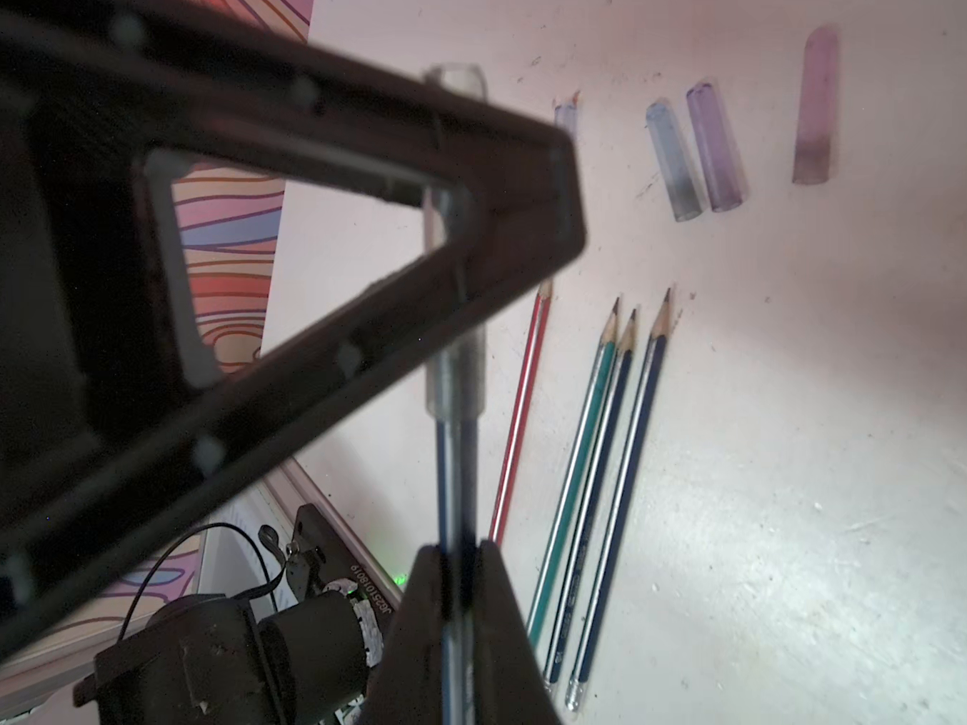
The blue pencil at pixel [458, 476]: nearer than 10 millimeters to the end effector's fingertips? No.
